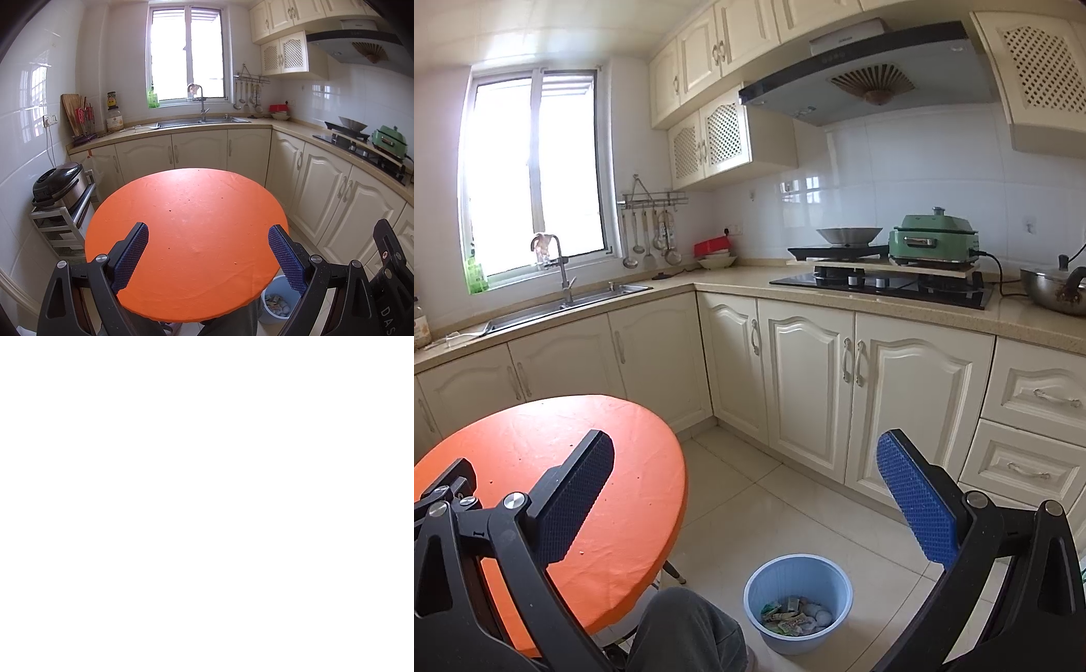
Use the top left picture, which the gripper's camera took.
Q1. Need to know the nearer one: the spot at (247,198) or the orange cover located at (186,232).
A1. Should be the orange cover located at (186,232).

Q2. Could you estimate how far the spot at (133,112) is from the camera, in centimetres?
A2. 145.9 centimetres.

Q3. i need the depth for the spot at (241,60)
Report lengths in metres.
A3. Its depth is about 1.447 metres.

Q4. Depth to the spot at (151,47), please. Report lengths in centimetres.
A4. About 125.1 centimetres.

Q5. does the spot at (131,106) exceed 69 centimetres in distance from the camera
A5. Yes

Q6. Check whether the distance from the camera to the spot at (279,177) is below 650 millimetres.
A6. No

